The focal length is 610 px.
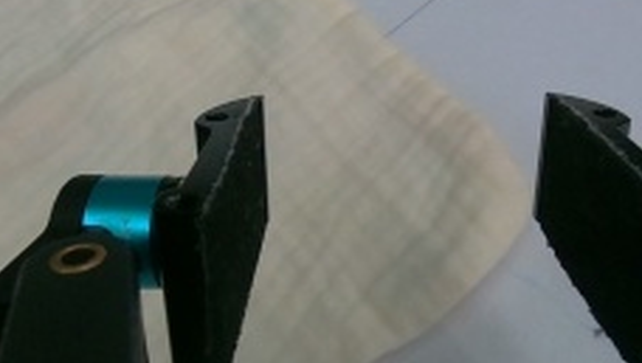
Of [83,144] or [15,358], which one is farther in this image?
[83,144]

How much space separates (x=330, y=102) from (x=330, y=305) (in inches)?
2.55

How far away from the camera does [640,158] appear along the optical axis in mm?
79

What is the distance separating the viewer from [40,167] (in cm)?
19.9

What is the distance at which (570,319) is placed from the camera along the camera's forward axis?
0.510 feet

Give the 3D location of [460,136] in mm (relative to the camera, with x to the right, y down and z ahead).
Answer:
(42, -14, 183)

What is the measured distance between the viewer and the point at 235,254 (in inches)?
3.34

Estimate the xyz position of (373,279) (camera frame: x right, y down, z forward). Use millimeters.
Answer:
(14, 26, 167)

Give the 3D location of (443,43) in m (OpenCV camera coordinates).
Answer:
(0.041, -0.046, 0.199)

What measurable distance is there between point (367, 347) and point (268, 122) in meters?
0.076

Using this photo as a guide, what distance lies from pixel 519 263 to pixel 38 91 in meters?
0.168

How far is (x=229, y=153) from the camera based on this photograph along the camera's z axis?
86 mm

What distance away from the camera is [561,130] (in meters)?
0.095

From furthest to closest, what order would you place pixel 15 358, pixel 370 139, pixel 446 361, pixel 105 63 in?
1. pixel 105 63
2. pixel 370 139
3. pixel 446 361
4. pixel 15 358

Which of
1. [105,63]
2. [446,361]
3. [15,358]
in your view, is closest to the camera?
[15,358]

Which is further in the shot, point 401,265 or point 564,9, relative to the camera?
point 564,9

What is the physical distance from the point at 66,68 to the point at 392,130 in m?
0.119

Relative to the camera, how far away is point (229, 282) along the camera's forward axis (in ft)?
0.268

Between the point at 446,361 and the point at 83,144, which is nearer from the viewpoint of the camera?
the point at 446,361

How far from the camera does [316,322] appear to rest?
165mm

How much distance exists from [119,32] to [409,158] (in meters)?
0.118

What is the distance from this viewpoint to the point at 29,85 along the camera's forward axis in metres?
0.216
